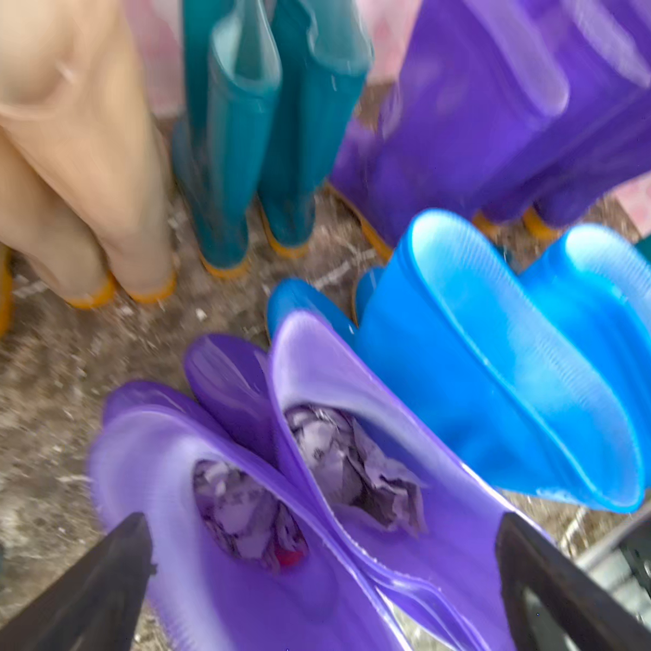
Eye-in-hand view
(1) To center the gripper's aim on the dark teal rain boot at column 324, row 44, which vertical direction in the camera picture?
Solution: Up
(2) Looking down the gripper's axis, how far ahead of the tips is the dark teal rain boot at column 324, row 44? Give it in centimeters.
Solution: 21.3 centimeters
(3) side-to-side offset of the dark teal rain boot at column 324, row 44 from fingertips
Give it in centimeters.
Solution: Right 0.2 centimeters
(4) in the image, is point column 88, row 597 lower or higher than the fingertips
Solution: Lower
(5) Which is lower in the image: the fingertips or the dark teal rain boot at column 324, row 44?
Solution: The fingertips
